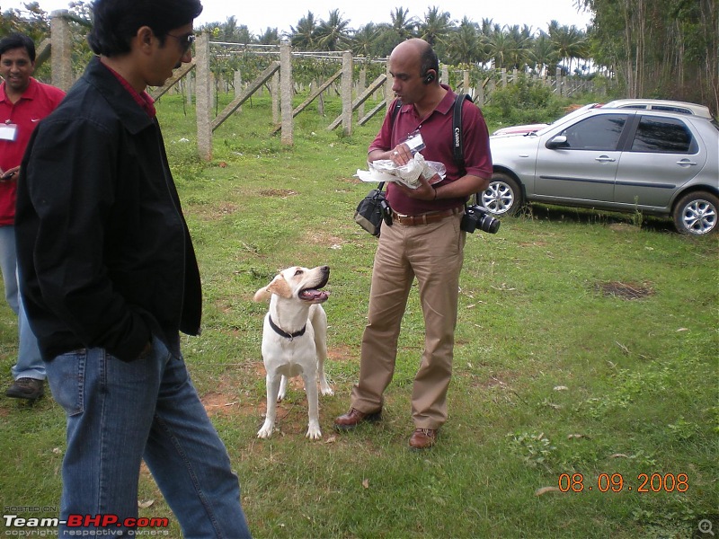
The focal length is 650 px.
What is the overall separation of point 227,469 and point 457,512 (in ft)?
4.78

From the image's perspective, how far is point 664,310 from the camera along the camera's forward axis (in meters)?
6.75

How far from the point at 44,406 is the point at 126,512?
2758 mm

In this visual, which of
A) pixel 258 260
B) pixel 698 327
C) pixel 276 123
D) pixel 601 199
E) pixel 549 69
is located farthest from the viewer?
pixel 549 69

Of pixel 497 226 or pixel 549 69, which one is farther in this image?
pixel 549 69

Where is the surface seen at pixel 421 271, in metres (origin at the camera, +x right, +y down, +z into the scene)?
(0.37, 0.01, 3.91)

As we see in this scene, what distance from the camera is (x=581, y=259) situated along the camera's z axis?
342 inches

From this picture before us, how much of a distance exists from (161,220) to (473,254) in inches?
275

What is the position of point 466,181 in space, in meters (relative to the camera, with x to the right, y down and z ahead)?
(0.61, -0.50, 3.72)

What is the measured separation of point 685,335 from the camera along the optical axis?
594cm

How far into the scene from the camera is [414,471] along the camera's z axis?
3723mm

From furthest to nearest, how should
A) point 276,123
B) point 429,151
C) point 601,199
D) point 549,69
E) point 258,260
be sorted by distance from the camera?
point 549,69, point 276,123, point 601,199, point 258,260, point 429,151

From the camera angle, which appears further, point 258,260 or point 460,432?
point 258,260

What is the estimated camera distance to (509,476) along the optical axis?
367 centimetres

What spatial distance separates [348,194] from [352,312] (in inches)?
230

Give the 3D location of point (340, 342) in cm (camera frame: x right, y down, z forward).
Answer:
(-17, 64, 569)

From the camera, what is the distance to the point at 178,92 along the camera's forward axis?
38.8 metres

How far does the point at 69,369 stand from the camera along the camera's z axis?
1.94m

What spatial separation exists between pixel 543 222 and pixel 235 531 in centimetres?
928

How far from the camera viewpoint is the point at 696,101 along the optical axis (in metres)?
17.4

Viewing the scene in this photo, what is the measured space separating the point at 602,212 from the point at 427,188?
9.01 m

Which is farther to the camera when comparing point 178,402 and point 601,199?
point 601,199

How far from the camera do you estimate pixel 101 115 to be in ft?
5.94
